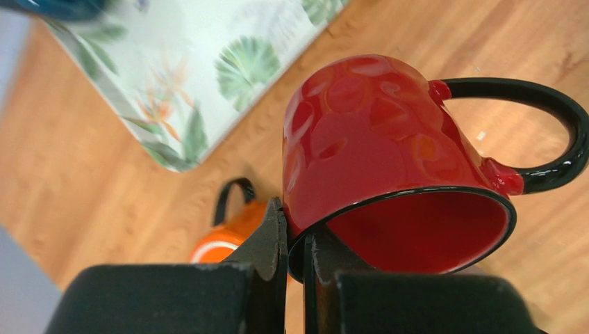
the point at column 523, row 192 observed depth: 10.3 centimeters
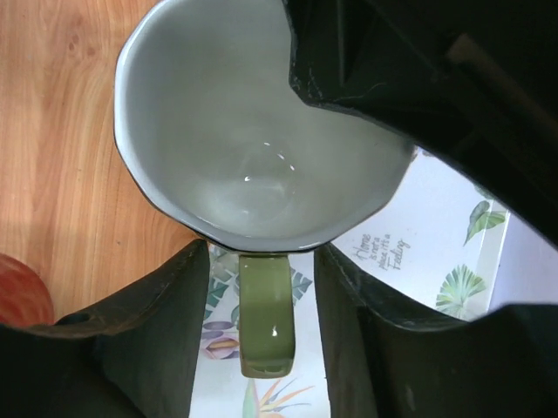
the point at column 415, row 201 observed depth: 35.3 centimeters
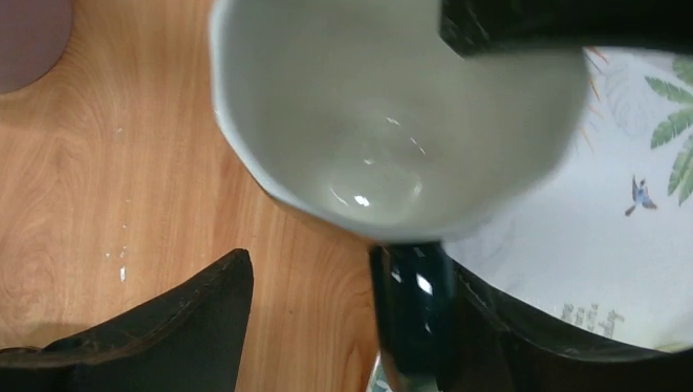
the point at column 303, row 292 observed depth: 28.0 centimeters
